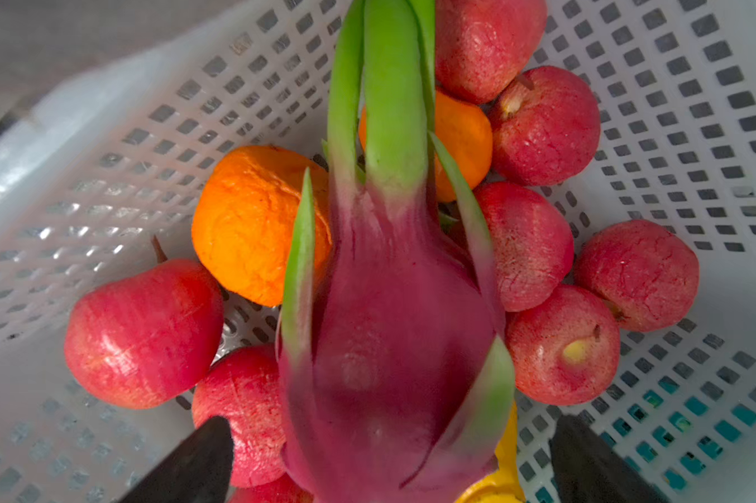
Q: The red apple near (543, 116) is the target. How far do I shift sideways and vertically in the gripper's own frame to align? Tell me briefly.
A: You'd move 71 mm right and 52 mm up.
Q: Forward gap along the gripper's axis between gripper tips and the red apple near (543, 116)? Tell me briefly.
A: The red apple near (543, 116): 108 mm.
